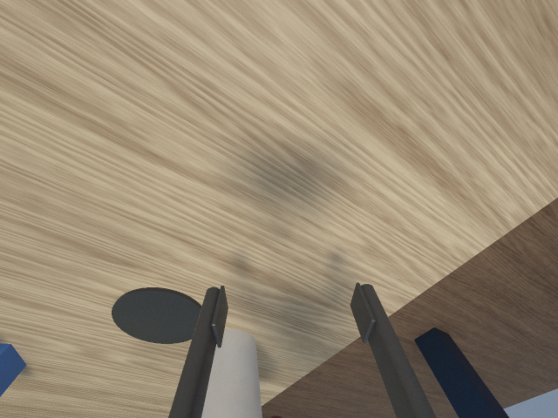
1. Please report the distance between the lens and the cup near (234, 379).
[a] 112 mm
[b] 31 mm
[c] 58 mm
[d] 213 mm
d
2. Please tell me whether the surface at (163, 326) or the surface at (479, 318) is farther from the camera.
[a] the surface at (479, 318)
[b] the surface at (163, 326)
a
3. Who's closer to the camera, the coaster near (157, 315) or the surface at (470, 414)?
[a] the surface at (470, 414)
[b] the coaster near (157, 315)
b
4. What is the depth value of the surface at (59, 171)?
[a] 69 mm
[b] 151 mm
b
